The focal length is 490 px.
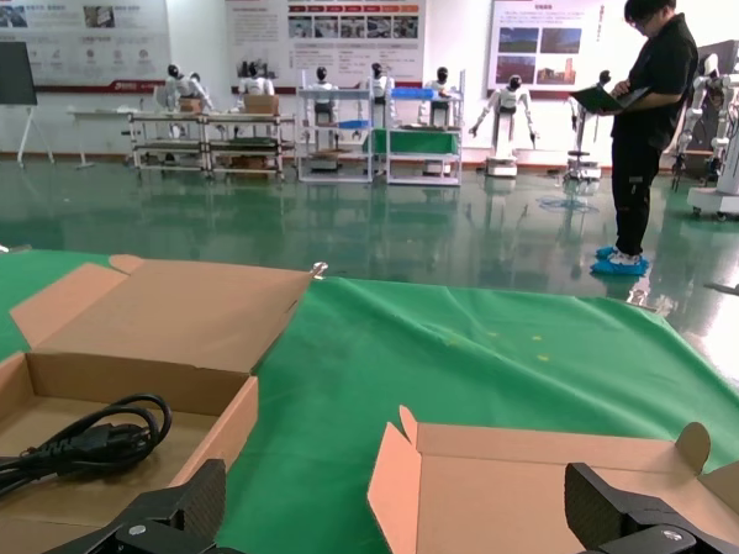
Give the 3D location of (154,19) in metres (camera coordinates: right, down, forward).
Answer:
(-2.369, -2.849, 5.334)

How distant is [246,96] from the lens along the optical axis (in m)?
4.617

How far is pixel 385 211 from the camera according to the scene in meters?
3.971

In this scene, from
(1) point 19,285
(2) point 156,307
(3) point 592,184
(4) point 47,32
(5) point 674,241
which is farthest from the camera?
(4) point 47,32

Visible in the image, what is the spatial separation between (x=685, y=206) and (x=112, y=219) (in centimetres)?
493.6

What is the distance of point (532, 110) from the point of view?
512.8 centimetres

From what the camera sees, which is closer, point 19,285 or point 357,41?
point 19,285

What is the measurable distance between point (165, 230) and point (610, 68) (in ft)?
15.060

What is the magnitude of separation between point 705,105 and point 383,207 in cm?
325.0

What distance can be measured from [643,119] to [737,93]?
2.779m

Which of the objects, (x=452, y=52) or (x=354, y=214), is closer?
(x=354, y=214)

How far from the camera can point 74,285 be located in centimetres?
57.5

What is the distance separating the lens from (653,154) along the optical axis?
2.374 meters

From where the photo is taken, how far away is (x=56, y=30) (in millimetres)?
5433

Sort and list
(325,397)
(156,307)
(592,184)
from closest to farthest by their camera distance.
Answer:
1. (325,397)
2. (156,307)
3. (592,184)

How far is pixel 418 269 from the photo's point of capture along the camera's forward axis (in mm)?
2773

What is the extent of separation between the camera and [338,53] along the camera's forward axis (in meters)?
5.368

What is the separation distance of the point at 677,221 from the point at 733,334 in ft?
6.992

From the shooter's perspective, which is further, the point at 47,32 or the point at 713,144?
the point at 47,32

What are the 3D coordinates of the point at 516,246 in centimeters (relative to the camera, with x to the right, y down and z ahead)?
(98.3, -20.6, 321.4)

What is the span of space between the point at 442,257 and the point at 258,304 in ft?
8.143

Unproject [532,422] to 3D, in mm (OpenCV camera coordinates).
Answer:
(158, 141, 464)

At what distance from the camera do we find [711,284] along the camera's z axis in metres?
2.663
